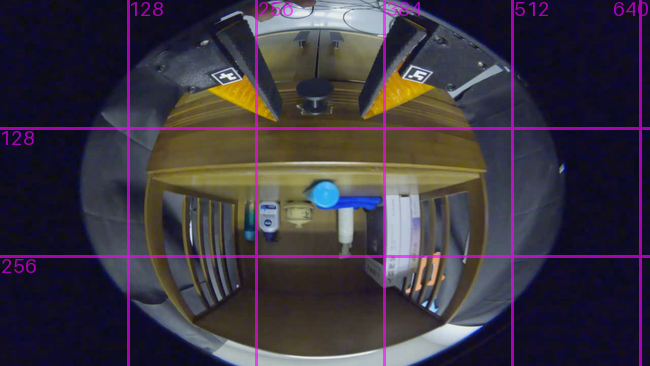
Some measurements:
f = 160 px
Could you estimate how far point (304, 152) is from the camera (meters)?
0.155
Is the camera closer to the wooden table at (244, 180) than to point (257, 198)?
yes
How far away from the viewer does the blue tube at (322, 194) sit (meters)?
0.189
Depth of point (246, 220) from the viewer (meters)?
0.468
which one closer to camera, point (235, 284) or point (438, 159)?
point (438, 159)
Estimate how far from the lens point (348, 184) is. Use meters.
0.221
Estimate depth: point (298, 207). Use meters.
0.430
